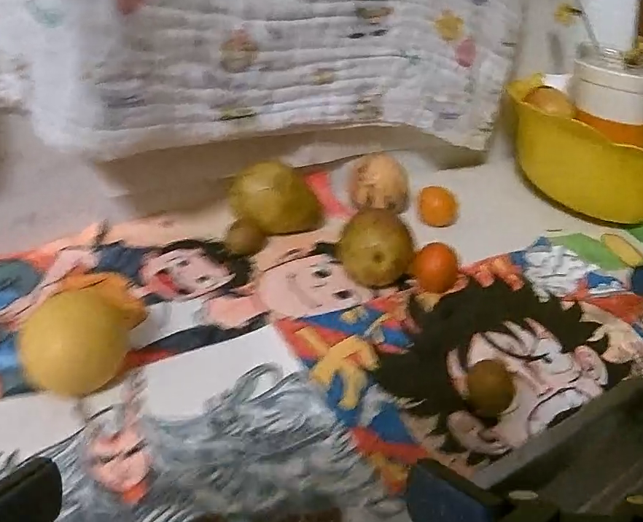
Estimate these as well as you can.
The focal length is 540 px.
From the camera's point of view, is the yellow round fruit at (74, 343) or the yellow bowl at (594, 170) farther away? The yellow bowl.
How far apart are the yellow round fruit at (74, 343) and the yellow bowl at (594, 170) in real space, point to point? 0.443 m.
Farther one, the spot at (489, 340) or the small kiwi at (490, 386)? The spot at (489, 340).
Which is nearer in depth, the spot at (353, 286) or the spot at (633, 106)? The spot at (353, 286).
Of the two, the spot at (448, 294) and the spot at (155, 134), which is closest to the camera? The spot at (155, 134).
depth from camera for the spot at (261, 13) 0.355 m.
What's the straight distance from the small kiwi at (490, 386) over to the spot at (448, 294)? 0.101 m.
